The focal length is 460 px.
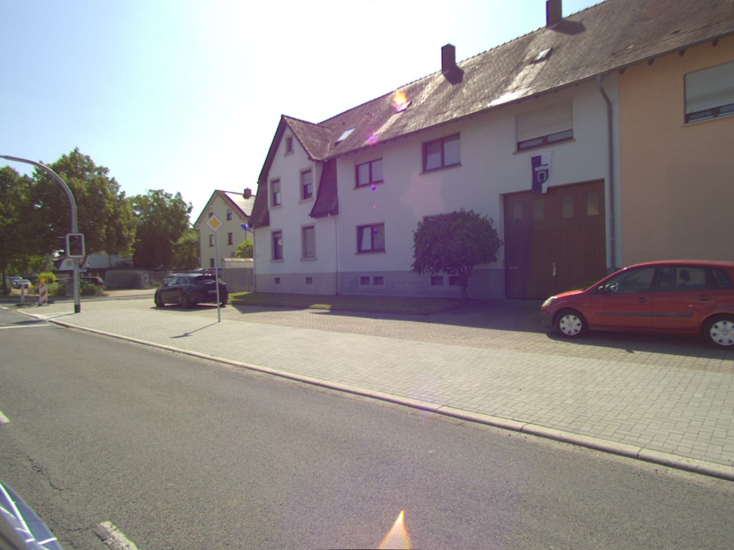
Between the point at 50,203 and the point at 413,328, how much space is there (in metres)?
38.9

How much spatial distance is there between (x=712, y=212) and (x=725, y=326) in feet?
20.6

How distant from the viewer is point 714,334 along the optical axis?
7.29m

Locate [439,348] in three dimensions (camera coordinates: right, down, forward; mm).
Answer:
(1443, 1422, 9081)

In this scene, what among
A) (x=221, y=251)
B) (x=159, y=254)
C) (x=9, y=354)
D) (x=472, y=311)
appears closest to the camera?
(x=9, y=354)

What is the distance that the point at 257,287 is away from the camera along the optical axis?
28.8 m

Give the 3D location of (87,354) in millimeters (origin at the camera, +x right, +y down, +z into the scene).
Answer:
(-5915, 1642, 9773)

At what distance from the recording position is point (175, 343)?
1092 cm

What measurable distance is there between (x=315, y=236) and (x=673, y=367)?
1927cm

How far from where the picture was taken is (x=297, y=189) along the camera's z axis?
25350 mm

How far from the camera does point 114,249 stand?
40.6m

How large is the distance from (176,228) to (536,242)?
6024cm

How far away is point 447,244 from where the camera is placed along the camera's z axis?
1430cm

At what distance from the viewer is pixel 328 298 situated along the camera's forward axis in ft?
76.5

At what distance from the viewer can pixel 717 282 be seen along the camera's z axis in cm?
747

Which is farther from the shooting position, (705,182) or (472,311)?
(472,311)

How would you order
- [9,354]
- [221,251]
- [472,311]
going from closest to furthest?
1. [9,354]
2. [472,311]
3. [221,251]

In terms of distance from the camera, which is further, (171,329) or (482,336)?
(171,329)

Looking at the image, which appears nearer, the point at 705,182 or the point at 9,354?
the point at 9,354

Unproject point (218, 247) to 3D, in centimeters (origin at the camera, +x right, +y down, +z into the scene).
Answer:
(-1779, -326, 5504)

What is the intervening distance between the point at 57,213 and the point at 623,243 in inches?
1642

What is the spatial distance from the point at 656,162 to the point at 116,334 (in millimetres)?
15635

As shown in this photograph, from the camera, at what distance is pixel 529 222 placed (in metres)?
15.5
